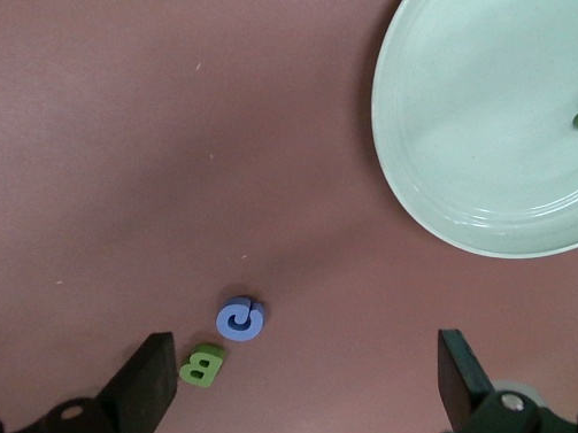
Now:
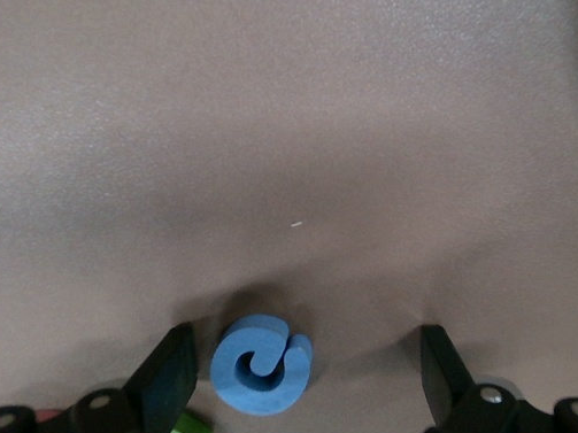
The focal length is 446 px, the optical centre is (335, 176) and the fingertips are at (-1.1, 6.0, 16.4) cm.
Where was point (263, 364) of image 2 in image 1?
[240, 319]
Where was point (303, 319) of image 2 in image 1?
[256, 296]
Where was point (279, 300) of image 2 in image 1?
[243, 288]
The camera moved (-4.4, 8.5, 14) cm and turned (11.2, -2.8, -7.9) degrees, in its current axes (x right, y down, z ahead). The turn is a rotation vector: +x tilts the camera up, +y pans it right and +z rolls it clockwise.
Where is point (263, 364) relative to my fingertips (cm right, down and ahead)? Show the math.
Same point in image 1: (240, 319)
Lens distortion: small
With the camera's turn undone = (240, 319) rotated by (-11.2, 2.8, 7.9) degrees = (229, 406)
Parallax in y = 406 - 364 = 42 px
Pixels from centre = 406 - 176 = 230 px
Depth = (focal length * move down - pixels from centre * move ahead) / parallax = (446 * 8.5 - 230 * 14) / 42 = (3791 - 3220) / 42 = 571 / 42 = 13.6 cm
Right of the camera = (x - centre x) * depth / focal length = (263 - 335) * 13.6 / 446 = -2.2 cm
Down from the camera = (y - centre y) * depth / focal length = (364 - 176) * 13.6 / 446 = 5.7 cm
Offset = (right, down, depth) - fingertips = (-2.2, 5.7, 13.6) - (-1.1, 6.0, 16.4) = (-1.1, -0.3, -2.8) cm
Between the fingers? maybe
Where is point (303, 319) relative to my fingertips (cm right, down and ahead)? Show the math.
Same point in image 1: (256, 296)
Lens distortion: small
With the camera's turn undone = (256, 296) rotated by (-11.2, 2.8, 7.9) degrees = (250, 382)
Parallax in y = 382 - 319 = 63 px
Pixels from centre = 382 - 176 = 206 px
Depth = (focal length * move down - pixels from centre * move ahead) / parallax = (446 * 8.5 - 206 * 14) / 63 = (3791 - 2884) / 63 = 907 / 63 = 14.4 cm
Right of the camera = (x - centre x) * depth / focal length = (303 - 335) * 14.4 / 446 = -1.0 cm
Down from the camera = (y - centre y) * depth / focal length = (319 - 176) * 14.4 / 446 = 4.6 cm
Offset = (right, down, depth) - fingertips = (-1.0, 4.6, 14.4) - (-1.1, 6.0, 16.4) = (0.1, -1.4, -2.0) cm
Between the fingers? maybe
